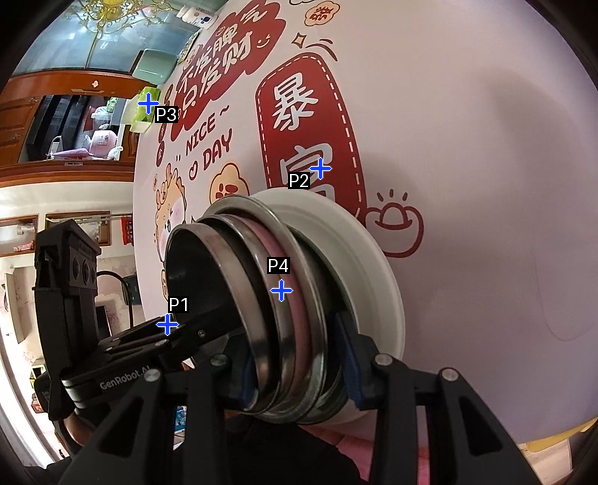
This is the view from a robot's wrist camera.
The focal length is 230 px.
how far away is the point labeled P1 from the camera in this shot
174 millimeters
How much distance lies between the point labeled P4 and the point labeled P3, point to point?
748 millimeters
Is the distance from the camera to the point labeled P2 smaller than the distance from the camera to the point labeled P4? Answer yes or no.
no
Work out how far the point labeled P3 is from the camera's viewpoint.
452 millimeters
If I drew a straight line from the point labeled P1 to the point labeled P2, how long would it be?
190 millimeters
